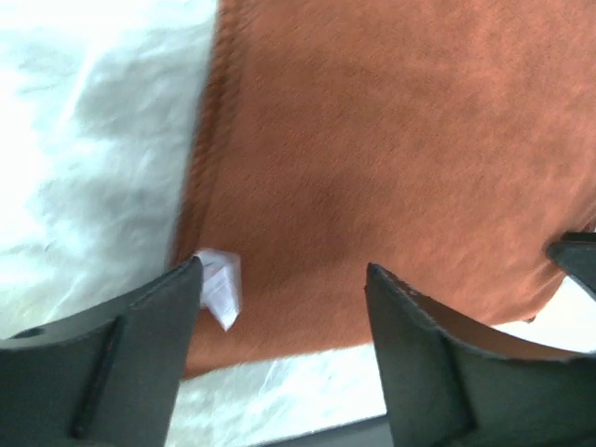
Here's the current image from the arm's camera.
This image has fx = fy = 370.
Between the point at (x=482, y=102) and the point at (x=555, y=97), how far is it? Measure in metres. Best guess: 0.057 m.
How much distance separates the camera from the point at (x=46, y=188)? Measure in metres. That's 0.121 m.
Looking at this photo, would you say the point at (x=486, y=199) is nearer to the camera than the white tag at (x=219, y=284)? Nope
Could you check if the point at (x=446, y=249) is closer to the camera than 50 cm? Yep
